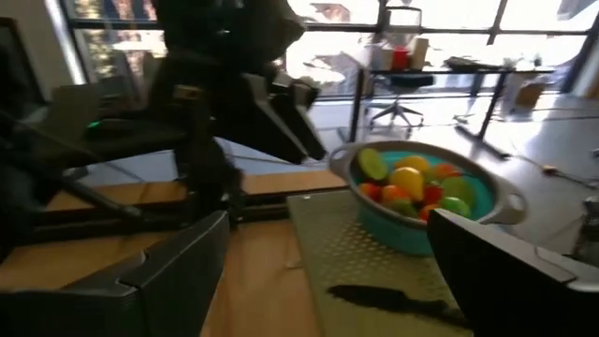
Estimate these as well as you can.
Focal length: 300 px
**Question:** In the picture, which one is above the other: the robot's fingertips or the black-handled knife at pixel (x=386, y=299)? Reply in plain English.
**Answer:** The robot's fingertips appear above the black-handled knife at pixel (x=386, y=299) in the picture.

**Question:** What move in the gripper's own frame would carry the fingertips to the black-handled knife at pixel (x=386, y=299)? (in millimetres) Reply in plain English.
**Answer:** The hand-frame displacement from the fingertips to the black-handled knife at pixel (x=386, y=299) is 74 millimetres right, 186 millimetres down and 155 millimetres forward.

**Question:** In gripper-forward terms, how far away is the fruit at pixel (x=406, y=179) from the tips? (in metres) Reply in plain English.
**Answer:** Measured along the approach axis, the fingertips are short of the fruit at pixel (x=406, y=179) by 0.261 metres.

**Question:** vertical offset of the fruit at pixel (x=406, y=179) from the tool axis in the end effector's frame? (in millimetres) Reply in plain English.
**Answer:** The TCP, moving up or down in the gripper's own frame to center on the fruit at pixel (x=406, y=179), needs to go 93 millimetres down.

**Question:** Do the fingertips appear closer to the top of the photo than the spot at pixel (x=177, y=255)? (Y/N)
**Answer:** Y.

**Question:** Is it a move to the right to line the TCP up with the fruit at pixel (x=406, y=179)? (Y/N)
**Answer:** Y

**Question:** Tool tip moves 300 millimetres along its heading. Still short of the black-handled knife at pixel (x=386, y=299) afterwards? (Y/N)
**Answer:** N

